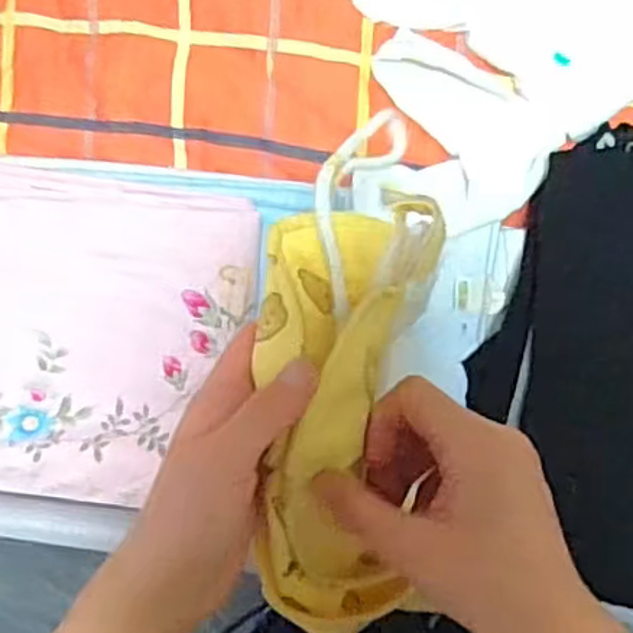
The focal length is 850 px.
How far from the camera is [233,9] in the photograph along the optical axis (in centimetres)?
67.5

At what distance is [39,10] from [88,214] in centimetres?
18.0

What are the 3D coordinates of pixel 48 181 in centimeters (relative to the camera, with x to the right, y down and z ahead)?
(-20.4, -10.3, 65.1)

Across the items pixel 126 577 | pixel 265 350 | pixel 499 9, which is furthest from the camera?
pixel 499 9

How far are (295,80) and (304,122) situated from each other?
0.111 ft

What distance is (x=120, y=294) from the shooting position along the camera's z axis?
663mm

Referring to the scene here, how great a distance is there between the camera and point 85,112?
0.700 meters

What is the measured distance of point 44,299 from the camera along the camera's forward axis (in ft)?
2.189

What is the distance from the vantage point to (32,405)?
67.1 centimetres

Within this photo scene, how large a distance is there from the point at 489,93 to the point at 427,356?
0.207 meters

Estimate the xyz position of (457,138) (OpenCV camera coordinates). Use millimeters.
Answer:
(108, -137, 654)

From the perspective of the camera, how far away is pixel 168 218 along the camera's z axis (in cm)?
65.1

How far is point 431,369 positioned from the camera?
0.657 meters

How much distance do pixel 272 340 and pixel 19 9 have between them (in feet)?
1.563

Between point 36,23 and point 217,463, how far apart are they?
1.644ft

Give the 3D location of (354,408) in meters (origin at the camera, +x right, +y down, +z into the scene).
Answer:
(0.016, 0.039, 0.363)

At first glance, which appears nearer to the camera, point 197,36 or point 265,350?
point 265,350

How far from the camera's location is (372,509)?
34.6cm

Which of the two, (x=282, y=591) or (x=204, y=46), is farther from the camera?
(x=204, y=46)

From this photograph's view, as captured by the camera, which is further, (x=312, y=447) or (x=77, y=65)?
(x=77, y=65)

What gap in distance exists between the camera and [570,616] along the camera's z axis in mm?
320

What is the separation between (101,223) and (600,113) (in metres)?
0.388

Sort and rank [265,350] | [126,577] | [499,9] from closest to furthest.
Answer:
[126,577]
[265,350]
[499,9]
